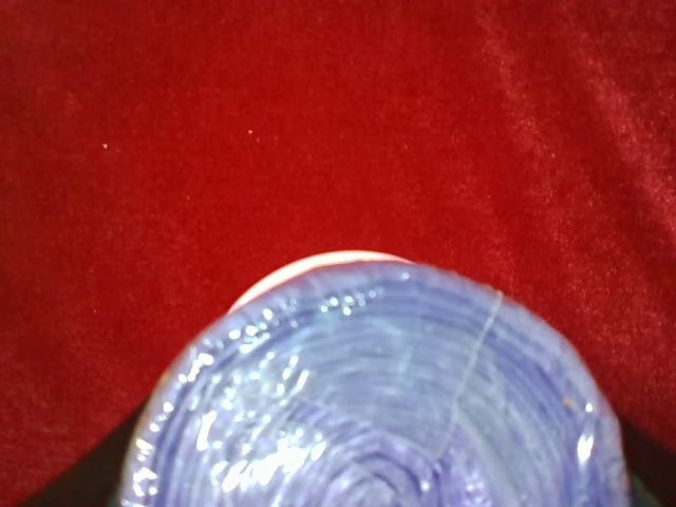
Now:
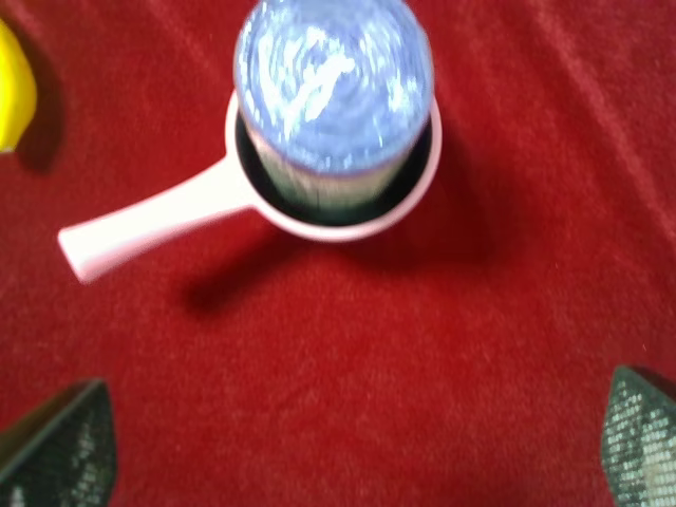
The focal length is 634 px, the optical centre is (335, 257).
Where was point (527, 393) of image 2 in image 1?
out of view
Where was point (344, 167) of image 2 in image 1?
out of view
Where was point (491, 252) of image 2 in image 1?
out of view
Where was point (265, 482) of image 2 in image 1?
out of view
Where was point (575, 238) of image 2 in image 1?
out of view
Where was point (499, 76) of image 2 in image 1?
[586, 265]
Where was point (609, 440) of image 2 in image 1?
out of view
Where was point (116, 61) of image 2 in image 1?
[54, 237]
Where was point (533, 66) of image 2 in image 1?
[635, 251]
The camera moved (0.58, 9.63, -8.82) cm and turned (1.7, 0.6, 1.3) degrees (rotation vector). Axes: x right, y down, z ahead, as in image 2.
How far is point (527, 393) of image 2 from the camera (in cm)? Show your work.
Match in image 1: out of view, so can't triangulate
Depth ≈ 30.5 cm
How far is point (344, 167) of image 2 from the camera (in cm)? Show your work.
Match in image 1: out of view, so can't triangulate
Depth ≈ 19.4 cm
